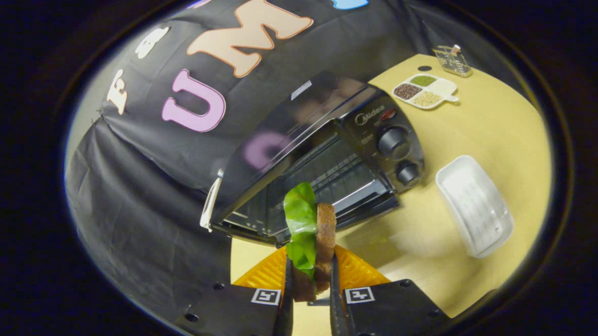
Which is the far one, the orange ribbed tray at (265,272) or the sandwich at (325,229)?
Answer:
The sandwich is the farther one.
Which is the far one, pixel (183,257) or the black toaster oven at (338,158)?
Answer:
Pixel (183,257) is the farther one.
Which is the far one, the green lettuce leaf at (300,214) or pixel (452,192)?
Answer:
Pixel (452,192) is the farther one.
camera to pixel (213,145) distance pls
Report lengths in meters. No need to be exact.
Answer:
Somewhere near 0.70 m.
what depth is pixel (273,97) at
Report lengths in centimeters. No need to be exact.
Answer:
About 56 cm from the camera.
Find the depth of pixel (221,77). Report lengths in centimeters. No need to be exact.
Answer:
Depth: 47 cm.
